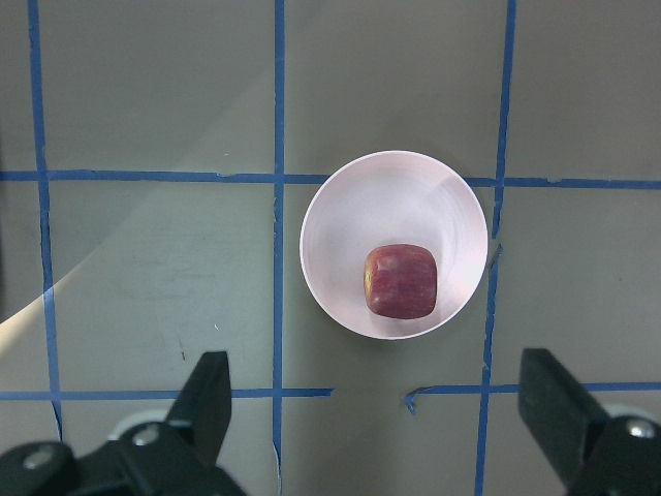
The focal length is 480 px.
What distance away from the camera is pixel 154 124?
48.7 centimetres

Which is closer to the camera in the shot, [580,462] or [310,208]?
[580,462]

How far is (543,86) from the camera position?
1.685ft

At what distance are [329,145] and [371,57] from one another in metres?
0.098

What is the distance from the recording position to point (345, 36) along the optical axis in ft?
1.610

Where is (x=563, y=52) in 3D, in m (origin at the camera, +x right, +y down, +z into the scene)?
(0.238, -0.206, 0.511)

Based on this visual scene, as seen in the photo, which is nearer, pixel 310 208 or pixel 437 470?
pixel 310 208

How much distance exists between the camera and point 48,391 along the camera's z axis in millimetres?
513

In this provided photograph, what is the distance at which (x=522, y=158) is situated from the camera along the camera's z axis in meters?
0.522

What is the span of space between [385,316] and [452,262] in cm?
10.7

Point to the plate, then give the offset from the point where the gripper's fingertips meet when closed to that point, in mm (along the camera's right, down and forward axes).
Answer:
(346, 206), offset (-4, -81, 346)

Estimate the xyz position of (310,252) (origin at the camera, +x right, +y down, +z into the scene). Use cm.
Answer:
(-2.9, 0.6, 49.8)

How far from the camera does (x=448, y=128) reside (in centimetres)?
51.1

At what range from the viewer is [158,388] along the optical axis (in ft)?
1.711

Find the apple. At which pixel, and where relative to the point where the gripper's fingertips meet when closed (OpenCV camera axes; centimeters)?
(400,279), offset (4.5, -0.8, 28.8)

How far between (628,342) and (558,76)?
12.33 inches

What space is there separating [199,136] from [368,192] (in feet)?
0.595

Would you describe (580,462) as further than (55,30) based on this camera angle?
No

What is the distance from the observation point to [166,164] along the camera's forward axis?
0.493 meters
